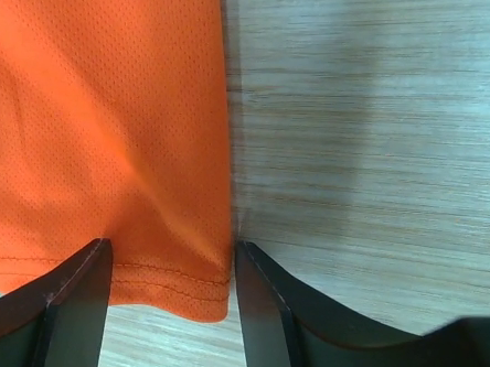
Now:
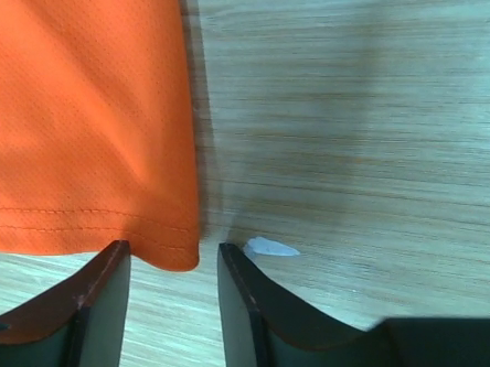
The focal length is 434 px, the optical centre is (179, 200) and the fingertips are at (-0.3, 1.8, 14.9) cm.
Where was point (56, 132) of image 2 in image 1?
[94, 189]
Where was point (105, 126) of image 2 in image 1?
[143, 184]
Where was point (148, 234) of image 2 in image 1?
[178, 287]
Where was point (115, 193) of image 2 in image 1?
[148, 248]
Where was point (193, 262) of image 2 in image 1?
[222, 314]
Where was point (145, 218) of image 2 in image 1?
[179, 273]
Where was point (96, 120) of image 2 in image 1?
[134, 179]
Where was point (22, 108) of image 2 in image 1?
[62, 165]
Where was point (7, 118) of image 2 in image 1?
[46, 173]
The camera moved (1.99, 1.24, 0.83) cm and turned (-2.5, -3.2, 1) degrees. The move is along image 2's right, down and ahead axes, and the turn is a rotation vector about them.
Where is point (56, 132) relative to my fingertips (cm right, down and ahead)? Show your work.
In image 1: (94, 189)
Lens distortion: small
With the camera's turn undone = (94, 189) rotated by (2.5, 3.2, -1) degrees = (118, 171)
Disparity in x = 118 - 56 = 62 px
Pixels from centre = 118 - 179 = -61 px
Depth = (focal length * move right - pixels from centre * move ahead) / disparity = (434 * 1.99 - (-61) * 0.83) / 62 = (863.66 - (-50.63)) / 62 = 914.29 / 62 = 14.7 cm
Right of the camera = (x - centre x) * depth / focal length = (56 - 179) * 14.7 / 434 = -4.2 cm
Down from the camera = (y - centre y) * depth / focal length = (132 - 200) * 14.7 / 434 = -2.3 cm
From the fingertips = (right, down, depth) - fingertips = (-4.2, -2.3, 14.7) - (-0.3, 1.8, 14.9) = (-3.9, -4.1, -0.2) cm
Is that point where the fingertips would close? no
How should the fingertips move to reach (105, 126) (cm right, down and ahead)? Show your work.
In image 1: (143, 184)
Lens distortion: small
With the camera's turn undone = (143, 184) rotated by (2.5, 3.2, -1) degrees = (167, 165)
Disparity in x = 167 - 105 = 62 px
Pixels from centre = 167 - 179 = -12 px
Depth = (focal length * move right - pixels from centre * move ahead) / disparity = (434 * 1.99 - (-12) * 0.83) / 62 = (863.66 - (-9.96)) / 62 = 873.62 / 62 = 14.1 cm
Right of the camera = (x - centre x) * depth / focal length = (105 - 179) * 14.1 / 434 = -2.4 cm
Down from the camera = (y - centre y) * depth / focal length = (126 - 200) * 14.1 / 434 = -2.4 cm
From the fingertips = (right, down, depth) - fingertips = (-2.4, -2.4, 14.1) - (-0.3, 1.8, 14.9) = (-2.1, -4.2, -0.8) cm
Is that point where the fingertips would close? no
